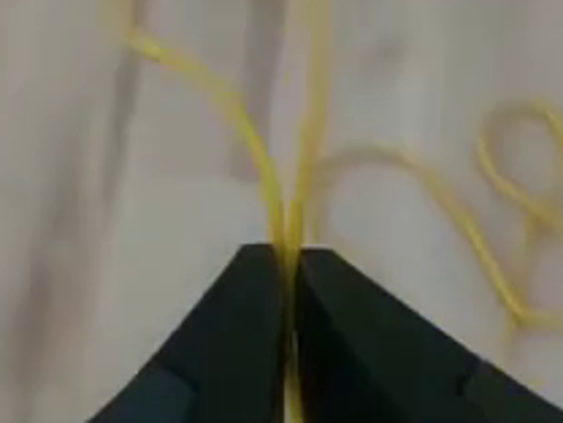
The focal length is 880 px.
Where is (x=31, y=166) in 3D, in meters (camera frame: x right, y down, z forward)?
(-0.076, -0.014, 0.260)

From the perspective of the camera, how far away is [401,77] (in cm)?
26.1

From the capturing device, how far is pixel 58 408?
0.241 metres

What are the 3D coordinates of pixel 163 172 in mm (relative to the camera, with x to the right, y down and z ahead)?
(-35, -12, 257)

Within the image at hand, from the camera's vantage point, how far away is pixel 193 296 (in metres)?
0.247

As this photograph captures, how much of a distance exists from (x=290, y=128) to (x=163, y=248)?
0.167 ft

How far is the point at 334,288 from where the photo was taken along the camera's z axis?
0.311 feet

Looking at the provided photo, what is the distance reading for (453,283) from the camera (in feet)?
0.802

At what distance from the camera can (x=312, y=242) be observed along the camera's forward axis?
25.0 centimetres

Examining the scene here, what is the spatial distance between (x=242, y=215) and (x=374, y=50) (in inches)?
2.53

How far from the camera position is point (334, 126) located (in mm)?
258

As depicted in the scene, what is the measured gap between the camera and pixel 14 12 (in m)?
0.274

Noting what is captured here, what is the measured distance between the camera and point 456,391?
72mm

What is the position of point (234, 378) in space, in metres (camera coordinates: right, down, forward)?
(-0.004, 0.013, 0.073)

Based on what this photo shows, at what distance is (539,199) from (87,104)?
0.441 feet

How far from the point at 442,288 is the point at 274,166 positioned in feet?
0.189

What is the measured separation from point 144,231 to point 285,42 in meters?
0.072
